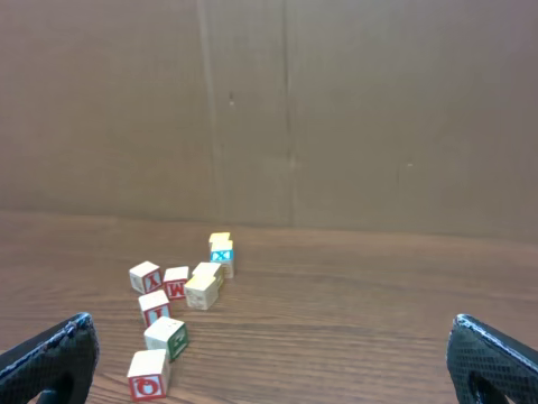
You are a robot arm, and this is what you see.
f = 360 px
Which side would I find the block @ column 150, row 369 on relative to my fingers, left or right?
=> Left.
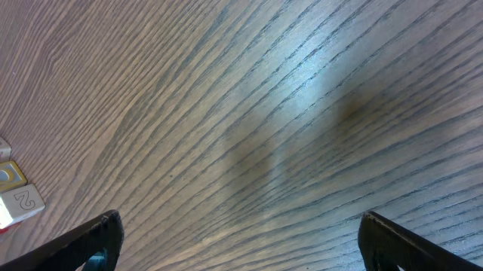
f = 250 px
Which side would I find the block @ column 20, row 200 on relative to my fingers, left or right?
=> Left.
